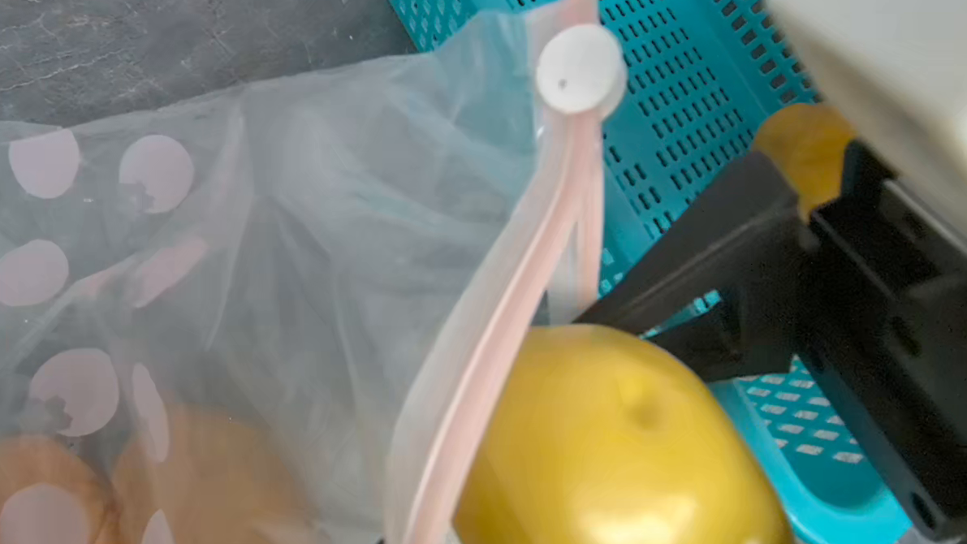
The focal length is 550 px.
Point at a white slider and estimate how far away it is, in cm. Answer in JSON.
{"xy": [576, 71], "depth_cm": 10.1}
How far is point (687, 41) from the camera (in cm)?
35.3
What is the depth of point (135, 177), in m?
0.244
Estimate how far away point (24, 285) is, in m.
0.223
